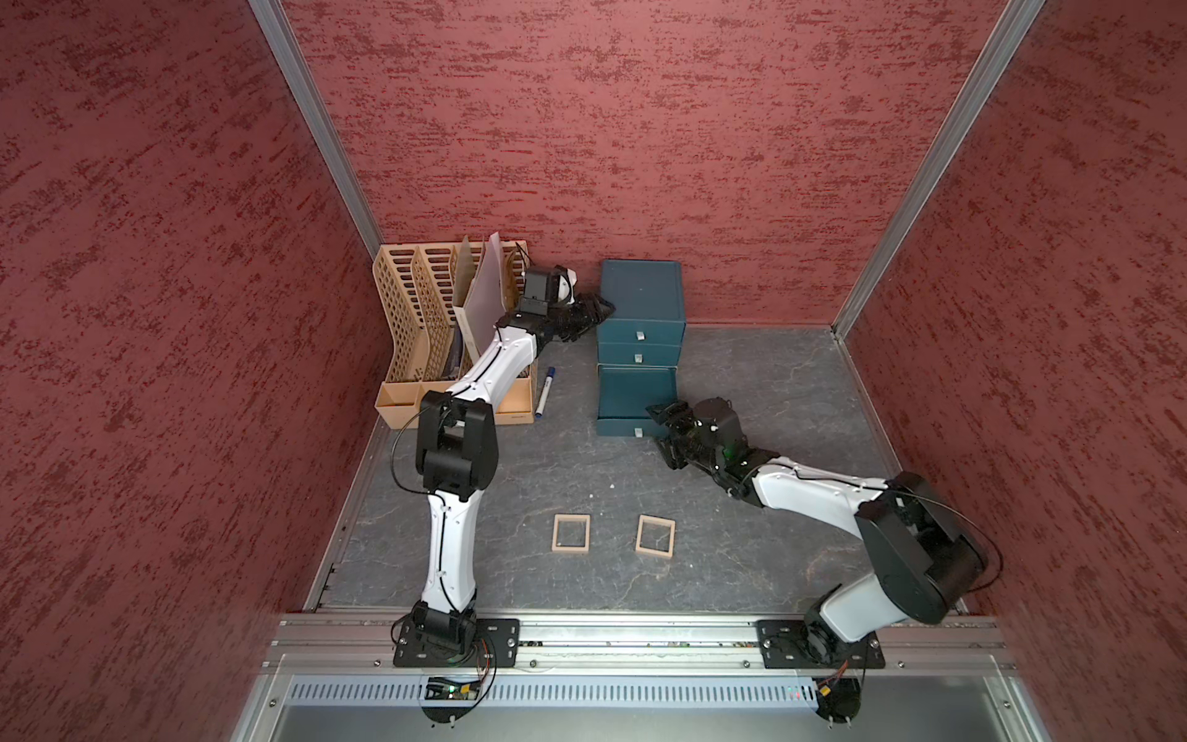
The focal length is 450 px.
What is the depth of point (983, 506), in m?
0.804
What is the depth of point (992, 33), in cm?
74.7
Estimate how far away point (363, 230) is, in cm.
100.7
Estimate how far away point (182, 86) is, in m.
0.585
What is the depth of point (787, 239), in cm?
106.2
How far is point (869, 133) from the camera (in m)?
0.874
